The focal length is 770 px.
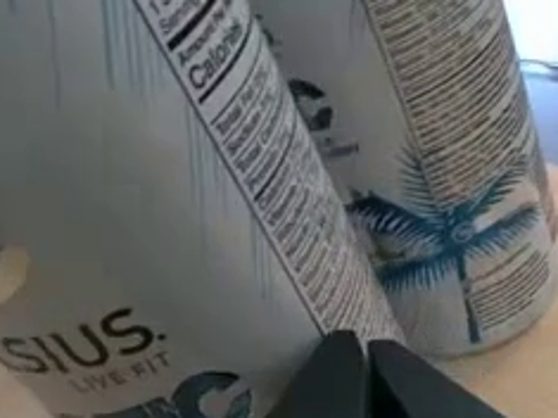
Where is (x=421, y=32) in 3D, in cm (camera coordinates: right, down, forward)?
(2.6, -3.2, 14.2)

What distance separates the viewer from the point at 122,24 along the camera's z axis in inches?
3.39

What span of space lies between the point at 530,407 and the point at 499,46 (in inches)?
3.32

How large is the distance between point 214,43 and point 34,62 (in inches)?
0.92

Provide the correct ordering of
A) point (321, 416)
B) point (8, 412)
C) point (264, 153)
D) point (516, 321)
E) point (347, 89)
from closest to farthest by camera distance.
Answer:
point (321, 416) < point (264, 153) < point (347, 89) < point (516, 321) < point (8, 412)

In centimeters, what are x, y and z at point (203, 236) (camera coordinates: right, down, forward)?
(-1.0, 0.4, 9.9)

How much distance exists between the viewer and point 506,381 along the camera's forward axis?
0.186 metres

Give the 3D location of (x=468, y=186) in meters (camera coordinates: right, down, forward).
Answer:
(0.040, -0.005, 0.162)

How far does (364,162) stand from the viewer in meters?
0.157

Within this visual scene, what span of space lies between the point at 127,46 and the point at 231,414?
0.179 feet

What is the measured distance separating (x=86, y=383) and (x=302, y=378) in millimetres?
35

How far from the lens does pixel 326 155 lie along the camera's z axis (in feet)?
0.515

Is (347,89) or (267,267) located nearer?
(267,267)

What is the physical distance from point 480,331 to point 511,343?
1.3 centimetres

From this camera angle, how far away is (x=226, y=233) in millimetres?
101

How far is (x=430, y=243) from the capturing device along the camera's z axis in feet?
0.554

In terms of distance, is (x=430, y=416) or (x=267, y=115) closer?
(x=430, y=416)

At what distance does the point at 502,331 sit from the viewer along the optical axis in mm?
188

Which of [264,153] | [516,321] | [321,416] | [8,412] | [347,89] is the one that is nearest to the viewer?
[321,416]

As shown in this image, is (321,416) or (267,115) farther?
(267,115)

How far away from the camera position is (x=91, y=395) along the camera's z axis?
0.354 ft

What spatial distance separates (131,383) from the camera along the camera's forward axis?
106mm

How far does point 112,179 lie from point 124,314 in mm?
19
